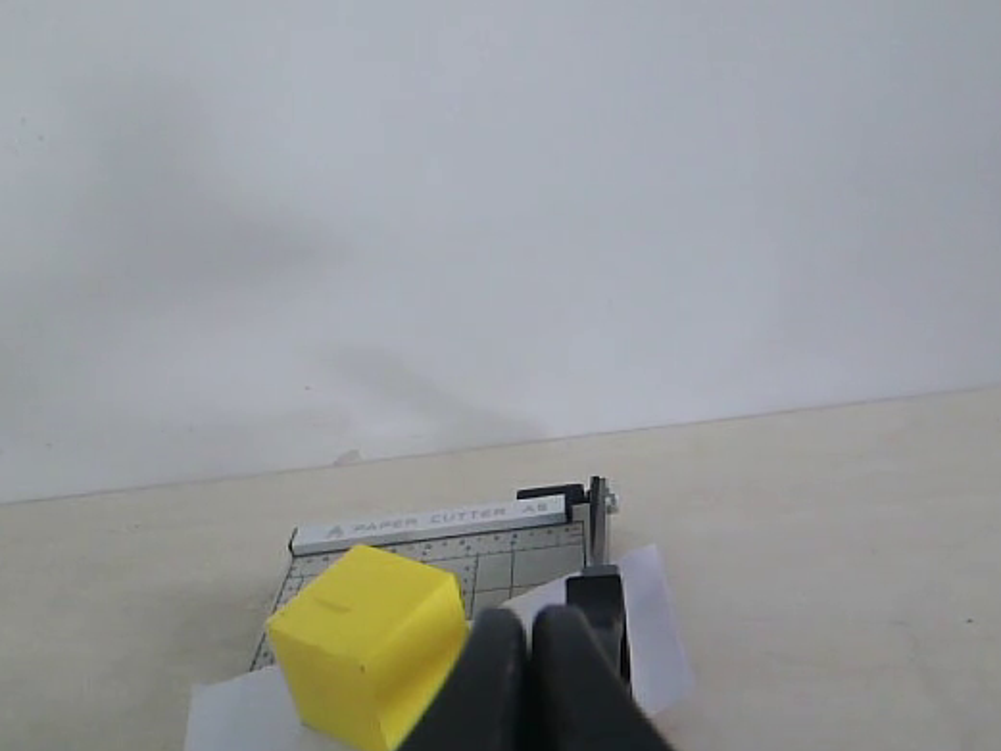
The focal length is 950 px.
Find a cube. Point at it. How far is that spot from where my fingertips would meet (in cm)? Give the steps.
Where the fingertips would meet: at (528, 678), depth ≈ 12.1 cm
Cube: at (369, 638), depth ≈ 39.6 cm
Forward = object depth − fingertip depth = 39.6 − 12.1 = 27.5 cm
Right of the fingertips ≈ -6.6 cm
Down from the fingertips ≈ 6.2 cm
Total distance = √(forward² + right² + down²) = √(27.5² + (-6.6)² + 6.2²) = 29.0 cm
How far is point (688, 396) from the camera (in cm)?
67.0
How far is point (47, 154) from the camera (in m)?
0.61
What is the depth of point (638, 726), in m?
0.09
